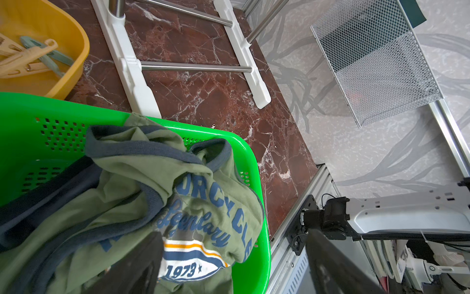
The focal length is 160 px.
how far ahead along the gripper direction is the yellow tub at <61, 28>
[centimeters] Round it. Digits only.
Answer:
23
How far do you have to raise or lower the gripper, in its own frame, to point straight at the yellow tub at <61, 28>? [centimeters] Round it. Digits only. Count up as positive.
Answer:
12
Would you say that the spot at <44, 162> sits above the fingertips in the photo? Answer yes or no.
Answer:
Yes.
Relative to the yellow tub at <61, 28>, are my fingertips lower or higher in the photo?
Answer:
Lower.
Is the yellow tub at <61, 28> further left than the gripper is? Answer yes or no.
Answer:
Yes.
